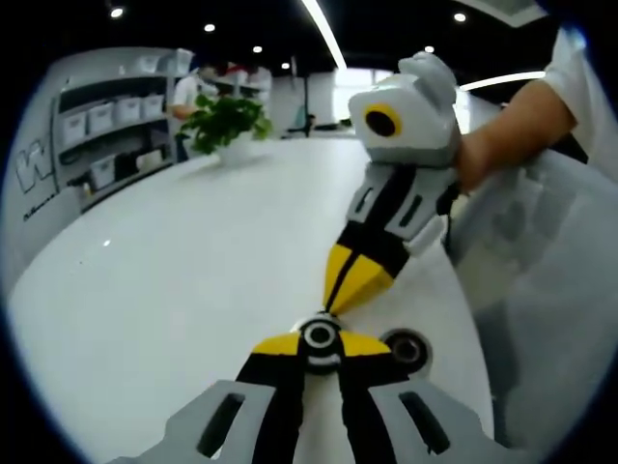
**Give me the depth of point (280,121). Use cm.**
roughly 430.5cm

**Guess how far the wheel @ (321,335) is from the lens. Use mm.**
roughly 125mm

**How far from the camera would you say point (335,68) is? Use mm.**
roughly 3660mm

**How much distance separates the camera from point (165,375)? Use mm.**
roughly 97mm

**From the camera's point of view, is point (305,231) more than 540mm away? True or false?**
false

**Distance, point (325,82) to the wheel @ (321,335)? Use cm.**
roughly 532.3cm

